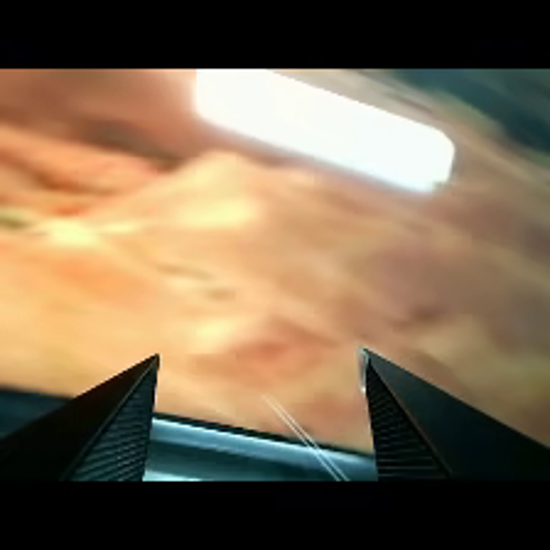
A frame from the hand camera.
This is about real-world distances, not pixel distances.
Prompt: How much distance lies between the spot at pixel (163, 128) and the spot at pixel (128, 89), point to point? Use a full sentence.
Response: The segment joining the spot at pixel (163, 128) and the spot at pixel (128, 89) has a length of 2.5cm.

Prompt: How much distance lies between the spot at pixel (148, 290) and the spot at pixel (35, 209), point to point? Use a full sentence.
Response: The segment joining the spot at pixel (148, 290) and the spot at pixel (35, 209) has a length of 7.1cm.

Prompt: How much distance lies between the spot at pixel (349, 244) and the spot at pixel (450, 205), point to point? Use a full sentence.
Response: The segment joining the spot at pixel (349, 244) and the spot at pixel (450, 205) has a length of 7.3cm.

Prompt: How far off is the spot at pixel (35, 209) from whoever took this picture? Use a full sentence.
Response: The spot at pixel (35, 209) is at a depth of 29.6cm.

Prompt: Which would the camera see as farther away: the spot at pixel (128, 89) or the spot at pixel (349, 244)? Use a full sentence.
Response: Of the spot at pixel (128, 89) and the spot at pixel (349, 244), the one with the larger depth is the spot at pixel (349, 244).

